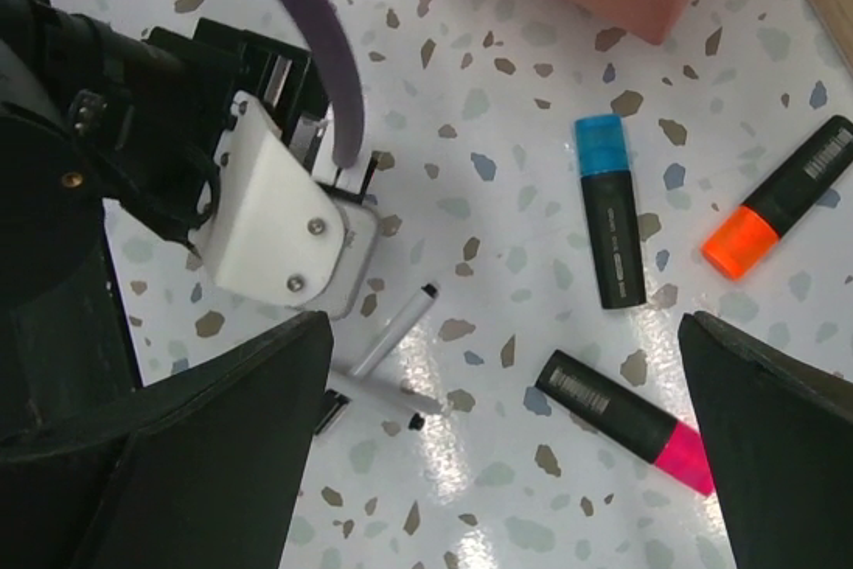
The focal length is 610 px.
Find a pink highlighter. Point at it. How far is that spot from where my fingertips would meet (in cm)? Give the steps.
Where the fingertips would meet: at (502, 327), depth: about 14.9 cm
Pink highlighter: at (614, 411), depth: about 31.6 cm
Ahead = object depth - fingertip depth = 31.6 - 14.9 = 16.7 cm
Right of the fingertips: about 5.7 cm
Down from the fingertips: about 6.4 cm
Total distance = sqrt(ahead^2 + right^2 + down^2) = sqrt(16.7^2 + 5.7^2 + 6.4^2) = 18.8 cm
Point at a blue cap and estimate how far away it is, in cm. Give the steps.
Pixel: (600, 143)
Edges: (597, 117), (605, 171)
Span in pixels = sqrt((605 - 597)^2 + (171 - 117)^2) = 55 px
Real span: about 3.0 cm
Depth = focal length * real span / span in pixels = 610 * 3.0 / 55 = 33.3 cm
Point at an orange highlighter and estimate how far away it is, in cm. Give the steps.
Pixel: (772, 209)
Edges: (767, 179), (803, 213)
Span in pixels = sqrt((803 - 767)^2 + (213 - 179)^2) = 50 px
Real span: about 2.6 cm
Depth = focal length * real span / span in pixels = 610 * 2.6 / 50 = 31.7 cm
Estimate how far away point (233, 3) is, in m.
0.38
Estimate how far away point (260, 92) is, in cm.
22.4
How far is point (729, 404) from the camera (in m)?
0.12
